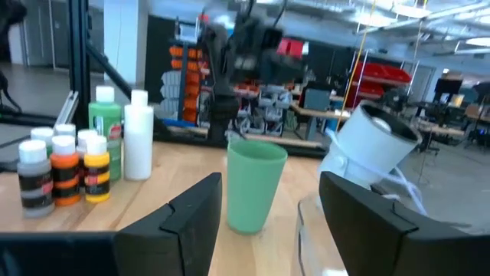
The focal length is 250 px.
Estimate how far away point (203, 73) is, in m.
2.370
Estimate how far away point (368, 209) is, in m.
0.071
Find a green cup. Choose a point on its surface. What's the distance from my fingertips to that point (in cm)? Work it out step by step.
Where the fingertips would meet: at (270, 182), depth ≈ 10.9 cm
Green cup: at (259, 167), depth ≈ 32.2 cm
Forward = object depth − fingertip depth = 32.2 − 10.9 = 21.3 cm
Right of the fingertips ≈ 0.6 cm
Down from the fingertips ≈ 1.7 cm
Straight-line distance = √(forward² + right² + down²) = √(21.3² + 0.6² + 1.7²) = 21.4 cm
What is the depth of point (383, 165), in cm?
38.8
